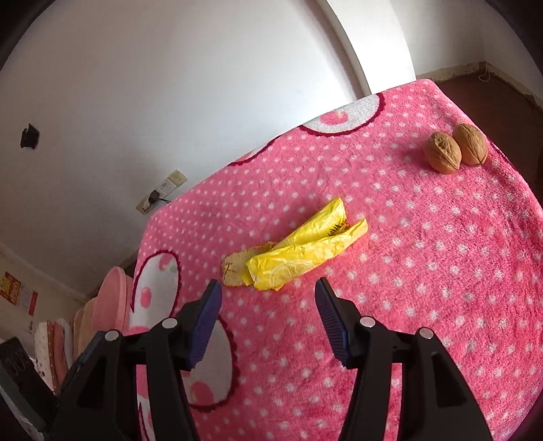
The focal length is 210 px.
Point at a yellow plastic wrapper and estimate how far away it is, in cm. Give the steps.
Position in the image: (326, 234)
Edges: (253, 285), (346, 219)
Size in the image = √((346 − 253)² + (285 − 219)²) = 114 px
Actual size ≈ 8.3 cm
Distance = focal length × actual size ÷ size in the image = 210 × 8.3 ÷ 114 = 15.3 cm
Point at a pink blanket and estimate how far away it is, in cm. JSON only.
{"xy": [447, 256], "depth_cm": 10.3}
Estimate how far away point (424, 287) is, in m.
0.105
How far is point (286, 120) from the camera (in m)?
0.869
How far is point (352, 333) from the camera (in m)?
0.072
